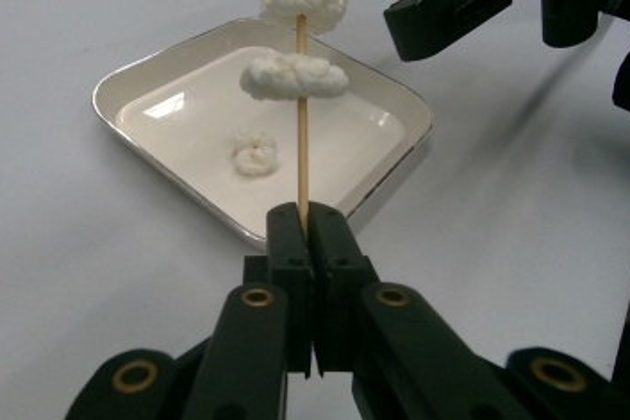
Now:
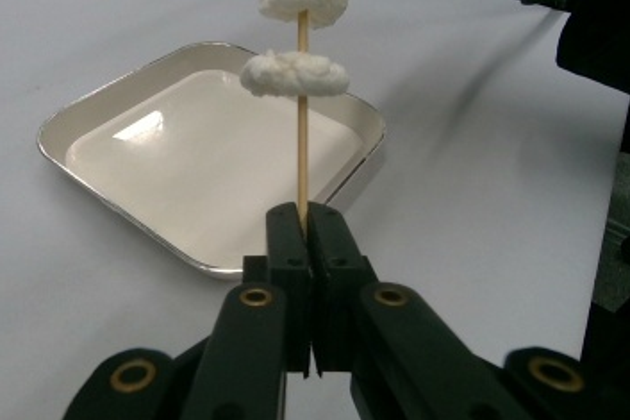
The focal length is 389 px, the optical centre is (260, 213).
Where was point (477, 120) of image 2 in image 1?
[526, 119]
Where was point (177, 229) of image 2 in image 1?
[224, 198]
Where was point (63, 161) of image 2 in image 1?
[115, 122]
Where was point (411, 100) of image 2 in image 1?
[459, 93]
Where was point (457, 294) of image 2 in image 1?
[495, 287]
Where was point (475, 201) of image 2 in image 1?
[518, 199]
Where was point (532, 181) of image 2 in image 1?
[579, 185]
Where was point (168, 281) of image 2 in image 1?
[213, 247]
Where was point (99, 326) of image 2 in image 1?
[147, 282]
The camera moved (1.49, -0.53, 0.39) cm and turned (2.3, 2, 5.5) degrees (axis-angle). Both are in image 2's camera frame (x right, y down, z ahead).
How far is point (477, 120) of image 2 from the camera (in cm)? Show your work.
Match in image 1: (526, 119)
Lens distortion: small
With the camera's turn undone = (526, 119) rotated by (-2.3, -2, -5.5) degrees = (495, 114)
Shift in x = 495 - 477 = 18 px
Pixels from centre = 495 - 260 = 235 px
Depth = (focal length · move right - pixels from centre · move ahead) / shift = (389 · 1.49 - 235 · 0.39) / 18 = (579.61 - 91.65) / 18 = 487.96 / 18 = 27.1 cm
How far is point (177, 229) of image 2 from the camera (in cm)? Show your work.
Match in image 1: (224, 198)
Lens distortion: small
With the camera's turn undone = (224, 198) rotated by (-2.3, -2, -5.5) degrees = (210, 218)
Shift in x = 210 - 177 = 33 px
Pixels from centre = 210 - 260 = -50 px
Depth = (focal length · move right - pixels from centre · move ahead) / shift = (389 · 1.49 - (-50) · 0.39) / 33 = (579.61 - (-19.5)) / 33 = 599.11 / 33 = 18.2 cm
